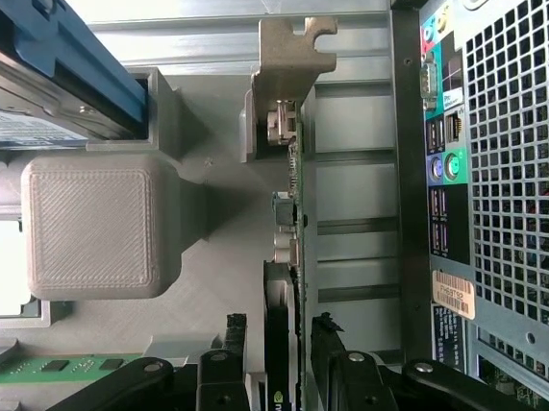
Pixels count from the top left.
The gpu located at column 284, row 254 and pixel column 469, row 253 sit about 8.7 cm from each other.
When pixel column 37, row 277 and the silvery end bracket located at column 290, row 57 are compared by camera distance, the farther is the silvery end bracket located at column 290, row 57.
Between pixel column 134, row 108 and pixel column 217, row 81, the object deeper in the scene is pixel column 217, row 81.
